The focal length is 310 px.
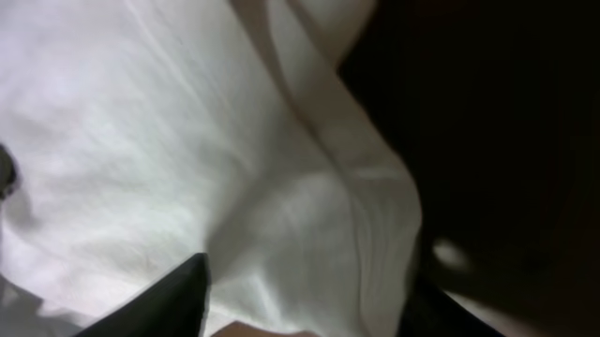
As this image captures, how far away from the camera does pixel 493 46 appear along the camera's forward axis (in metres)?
0.07

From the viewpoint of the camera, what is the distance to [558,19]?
0.06 meters

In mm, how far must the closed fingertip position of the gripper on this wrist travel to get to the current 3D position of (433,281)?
41

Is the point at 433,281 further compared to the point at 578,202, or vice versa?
the point at 433,281

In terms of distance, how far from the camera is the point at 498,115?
72 mm

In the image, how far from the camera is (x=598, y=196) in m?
0.07

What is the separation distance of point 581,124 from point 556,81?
0.42 inches

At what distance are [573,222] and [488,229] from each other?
17 mm

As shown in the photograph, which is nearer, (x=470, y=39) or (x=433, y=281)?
(x=470, y=39)

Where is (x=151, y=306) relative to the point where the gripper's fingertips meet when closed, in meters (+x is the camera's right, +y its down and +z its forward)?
(-0.030, -0.006, -0.033)

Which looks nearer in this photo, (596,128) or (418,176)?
(596,128)

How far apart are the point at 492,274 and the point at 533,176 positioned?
0.03m

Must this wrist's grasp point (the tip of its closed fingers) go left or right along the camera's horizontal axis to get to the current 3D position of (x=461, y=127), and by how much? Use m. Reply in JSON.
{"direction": "right", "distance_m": 0.042}

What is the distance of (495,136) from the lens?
0.07 meters

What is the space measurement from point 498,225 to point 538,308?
0.03m

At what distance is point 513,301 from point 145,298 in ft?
0.30

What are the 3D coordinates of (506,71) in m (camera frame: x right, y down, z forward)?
(0.048, -0.022, 0.069)

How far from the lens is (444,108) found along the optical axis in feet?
0.25

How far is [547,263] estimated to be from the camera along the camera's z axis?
7.5 cm

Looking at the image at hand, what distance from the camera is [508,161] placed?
0.07m

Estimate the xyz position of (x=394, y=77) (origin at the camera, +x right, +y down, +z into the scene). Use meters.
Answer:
(0.026, -0.024, 0.080)

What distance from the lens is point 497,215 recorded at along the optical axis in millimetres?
77

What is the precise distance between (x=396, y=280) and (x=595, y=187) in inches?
1.98

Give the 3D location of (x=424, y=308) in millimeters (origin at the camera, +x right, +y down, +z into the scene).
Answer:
(28, 31, 67)
